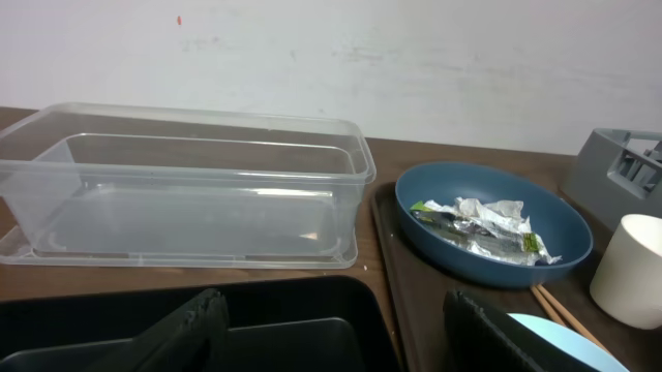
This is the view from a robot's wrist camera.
<question>If the image centre were the origin and the x-axis pointed right, would the white cup's x value be negative or positive?
(A) positive (B) negative</question>
<answer>A</answer>
<question>Suppose someone nudged the white cup closer to the gripper. In the camera's view, would it shift right or left?
(A) right (B) left</question>
<answer>B</answer>
